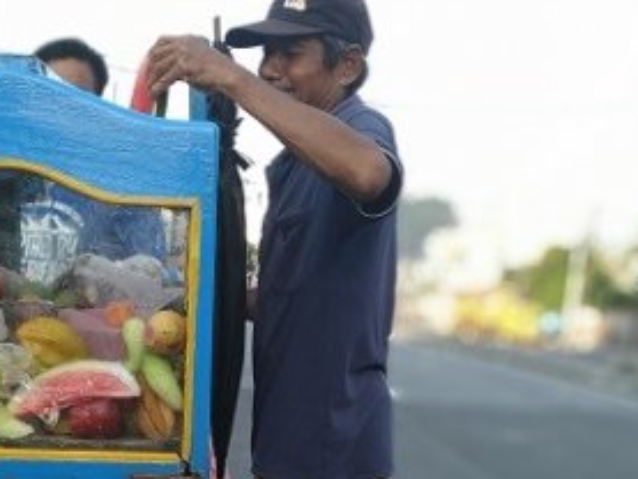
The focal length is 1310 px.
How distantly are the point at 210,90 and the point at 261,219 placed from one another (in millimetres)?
455

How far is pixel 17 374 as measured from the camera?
2516mm

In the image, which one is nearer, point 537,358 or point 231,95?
point 231,95

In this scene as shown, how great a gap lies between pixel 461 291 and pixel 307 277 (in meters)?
75.0

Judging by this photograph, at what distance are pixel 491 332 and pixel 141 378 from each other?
60592mm

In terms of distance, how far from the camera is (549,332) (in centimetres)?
5757

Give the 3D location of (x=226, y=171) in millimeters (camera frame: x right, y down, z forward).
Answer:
(-187, -138, 2655)

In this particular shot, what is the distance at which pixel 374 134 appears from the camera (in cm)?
263

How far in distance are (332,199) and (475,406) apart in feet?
46.2

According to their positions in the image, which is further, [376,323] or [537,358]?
[537,358]

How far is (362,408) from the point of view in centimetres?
266

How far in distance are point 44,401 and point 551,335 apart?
182 ft

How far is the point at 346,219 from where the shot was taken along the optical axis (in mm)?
2603

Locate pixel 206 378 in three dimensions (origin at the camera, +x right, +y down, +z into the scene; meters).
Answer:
(-0.21, 0.26, 2.45)

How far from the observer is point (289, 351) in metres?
2.66

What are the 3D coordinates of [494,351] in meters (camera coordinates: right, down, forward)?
(5.44, 3.50, 41.40)

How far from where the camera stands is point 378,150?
248 cm

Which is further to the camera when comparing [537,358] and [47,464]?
[537,358]

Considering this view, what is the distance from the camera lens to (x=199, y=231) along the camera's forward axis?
2.44 meters

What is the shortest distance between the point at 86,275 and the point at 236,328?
314 millimetres

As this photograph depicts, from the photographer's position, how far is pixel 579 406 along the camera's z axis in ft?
59.8
